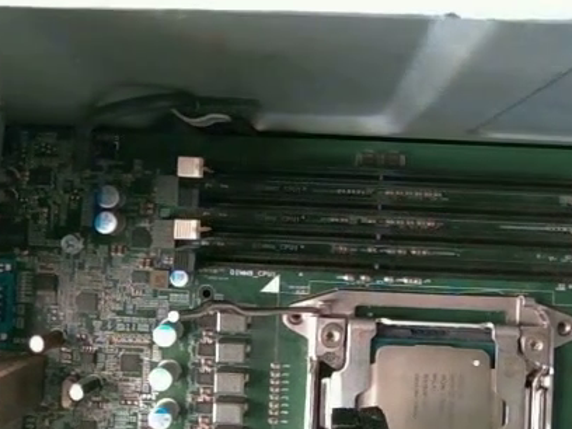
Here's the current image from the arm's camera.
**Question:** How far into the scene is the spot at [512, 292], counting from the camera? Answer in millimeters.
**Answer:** roughly 190 mm

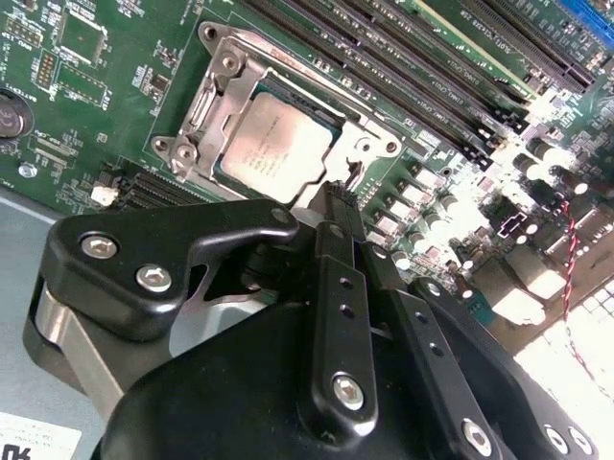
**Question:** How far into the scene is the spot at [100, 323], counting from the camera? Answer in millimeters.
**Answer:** roughly 69 mm

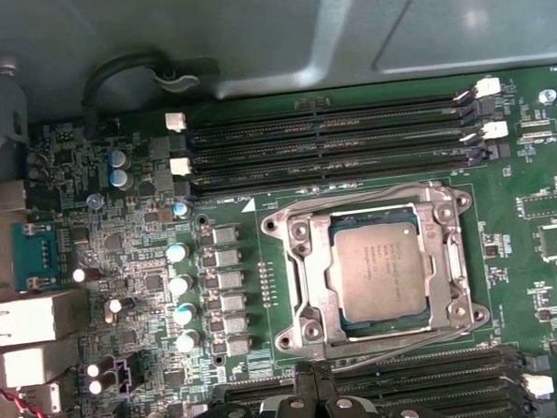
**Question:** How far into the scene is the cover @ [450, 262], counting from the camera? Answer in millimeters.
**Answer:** roughly 172 mm

